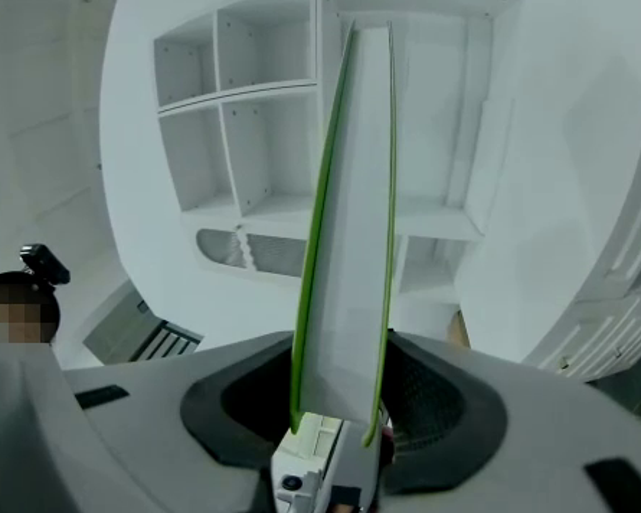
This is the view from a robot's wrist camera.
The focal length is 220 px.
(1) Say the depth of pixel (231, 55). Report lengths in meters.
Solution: 0.481 m.
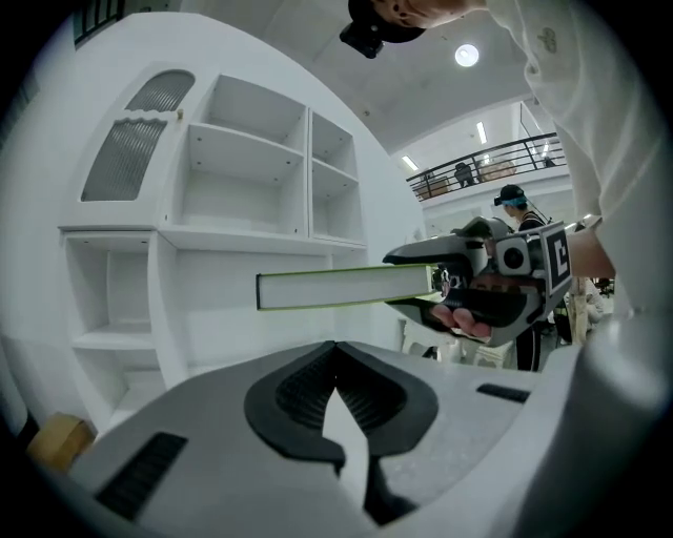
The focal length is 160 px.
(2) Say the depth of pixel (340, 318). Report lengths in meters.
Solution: 0.796 m.
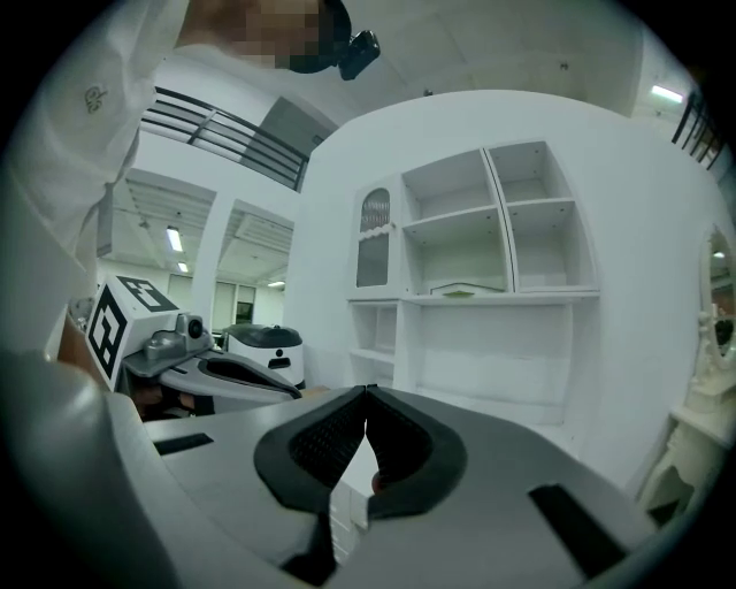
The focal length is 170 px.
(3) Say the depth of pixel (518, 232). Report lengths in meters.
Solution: 0.598 m.
